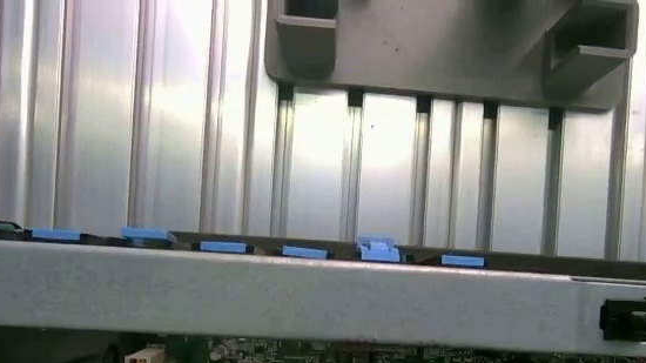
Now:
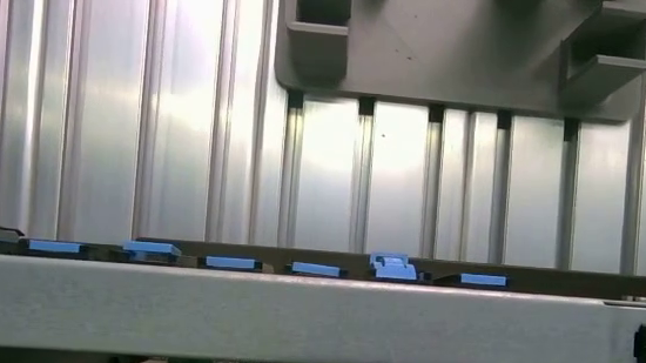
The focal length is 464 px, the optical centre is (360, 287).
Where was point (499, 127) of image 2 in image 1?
[485, 117]
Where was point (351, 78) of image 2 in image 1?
[340, 69]
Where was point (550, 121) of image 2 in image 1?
[535, 110]
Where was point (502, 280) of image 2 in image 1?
[480, 260]
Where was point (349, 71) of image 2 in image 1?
[338, 62]
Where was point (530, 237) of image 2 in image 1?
[516, 226]
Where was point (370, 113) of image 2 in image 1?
[359, 104]
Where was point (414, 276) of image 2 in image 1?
[397, 258]
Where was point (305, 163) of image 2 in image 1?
[296, 155]
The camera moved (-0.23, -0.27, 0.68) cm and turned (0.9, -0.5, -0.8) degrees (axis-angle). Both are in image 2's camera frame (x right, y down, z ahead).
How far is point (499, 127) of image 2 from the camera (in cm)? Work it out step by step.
Match in image 1: (485, 117)
Lens distortion: small
With the camera's turn undone = (485, 117) rotated by (-0.9, 0.5, 0.8) degrees = (491, 127)
Shift in x = 491 - 499 = -8 px, too small to triangulate
Estimated depth ≈ 26.2 cm
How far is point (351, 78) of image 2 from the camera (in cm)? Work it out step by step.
Match in image 1: (340, 69)
Lens distortion: small
With the camera's turn undone = (340, 69) rotated by (-0.9, 0.5, 0.8) degrees = (347, 78)
Shift in x = 347 - 351 = -4 px, too small to triangulate
Estimated depth ≈ 25.0 cm
